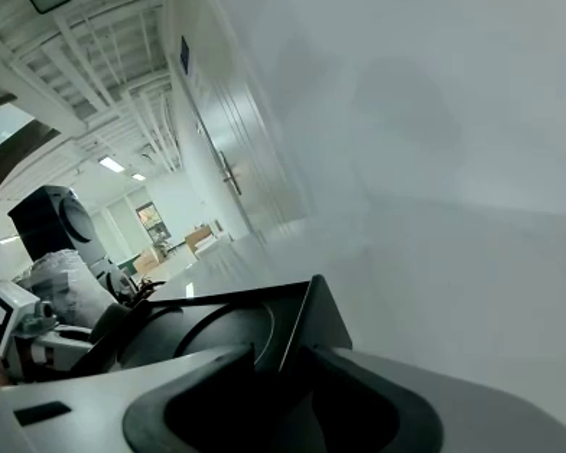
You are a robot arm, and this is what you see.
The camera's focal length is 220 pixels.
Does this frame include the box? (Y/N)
Y
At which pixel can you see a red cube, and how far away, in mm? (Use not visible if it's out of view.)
not visible
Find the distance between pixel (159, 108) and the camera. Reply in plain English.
It's about 2637 mm away.
